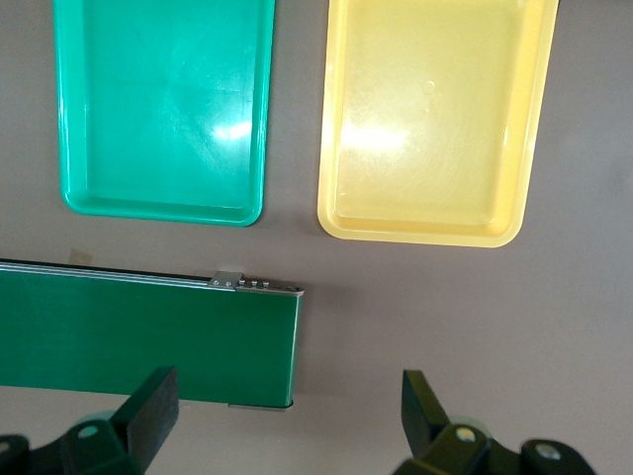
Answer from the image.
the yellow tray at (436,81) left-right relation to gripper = right
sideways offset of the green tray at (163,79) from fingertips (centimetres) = left by 18.1
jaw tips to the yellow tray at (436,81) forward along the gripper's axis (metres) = 0.344
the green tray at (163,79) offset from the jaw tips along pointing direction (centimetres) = 34.2
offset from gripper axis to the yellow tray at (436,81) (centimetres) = right by 16.3; up by 22.1
